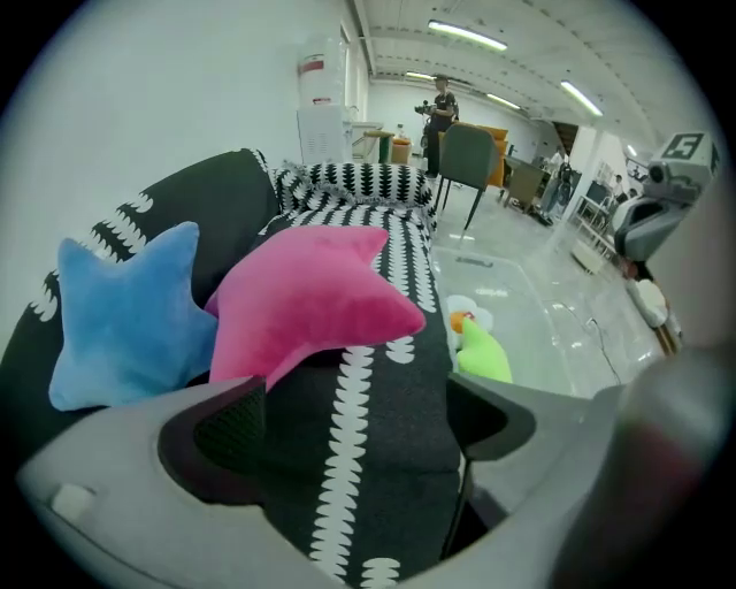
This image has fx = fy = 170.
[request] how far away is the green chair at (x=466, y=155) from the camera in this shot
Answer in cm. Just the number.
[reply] 99.7
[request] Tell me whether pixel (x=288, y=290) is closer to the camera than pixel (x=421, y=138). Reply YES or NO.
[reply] YES.
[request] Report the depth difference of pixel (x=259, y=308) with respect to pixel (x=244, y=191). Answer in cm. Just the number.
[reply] -28.2
